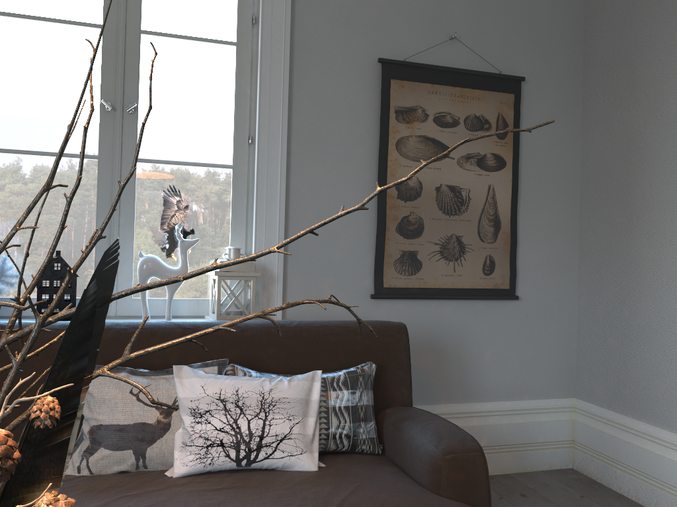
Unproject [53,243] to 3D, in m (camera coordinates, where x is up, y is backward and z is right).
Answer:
(0.01, -0.53, -0.26)

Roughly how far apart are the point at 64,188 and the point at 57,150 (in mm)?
161

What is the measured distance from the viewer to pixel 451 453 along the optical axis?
165cm

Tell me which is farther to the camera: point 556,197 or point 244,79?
point 556,197

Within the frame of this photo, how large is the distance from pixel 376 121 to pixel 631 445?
1900mm

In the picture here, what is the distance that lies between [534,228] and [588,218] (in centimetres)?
29

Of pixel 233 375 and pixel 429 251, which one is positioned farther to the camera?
pixel 429 251

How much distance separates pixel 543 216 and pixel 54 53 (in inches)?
95.4

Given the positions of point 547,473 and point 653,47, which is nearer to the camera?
point 653,47

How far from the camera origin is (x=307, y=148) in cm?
270

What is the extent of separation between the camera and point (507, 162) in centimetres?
295

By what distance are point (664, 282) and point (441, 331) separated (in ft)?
3.30

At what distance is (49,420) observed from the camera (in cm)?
42

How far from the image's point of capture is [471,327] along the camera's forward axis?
2934mm

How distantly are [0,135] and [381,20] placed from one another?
175 cm

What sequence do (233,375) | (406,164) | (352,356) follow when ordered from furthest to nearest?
1. (406,164)
2. (352,356)
3. (233,375)

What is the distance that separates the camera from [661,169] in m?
2.61

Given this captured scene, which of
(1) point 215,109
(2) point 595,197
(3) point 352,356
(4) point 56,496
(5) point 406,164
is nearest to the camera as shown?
(4) point 56,496

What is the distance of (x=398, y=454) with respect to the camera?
73.1 inches

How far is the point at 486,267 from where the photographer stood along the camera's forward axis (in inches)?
115

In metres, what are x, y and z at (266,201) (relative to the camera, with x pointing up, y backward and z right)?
(0.22, -2.63, -0.32)

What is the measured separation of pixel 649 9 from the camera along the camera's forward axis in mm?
2708

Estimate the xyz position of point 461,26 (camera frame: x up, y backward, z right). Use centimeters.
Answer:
(111, -292, 61)
